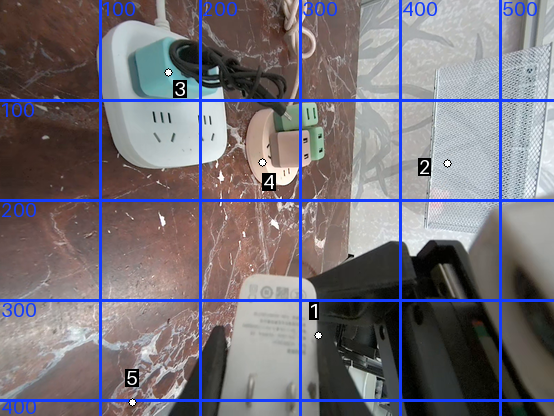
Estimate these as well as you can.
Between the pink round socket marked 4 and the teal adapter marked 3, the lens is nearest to the teal adapter.
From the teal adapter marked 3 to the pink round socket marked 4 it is 168 mm.
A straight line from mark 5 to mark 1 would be 226 mm long.
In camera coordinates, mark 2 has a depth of 591 mm.
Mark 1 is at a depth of 86 mm.
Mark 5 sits 211 mm from the camera.
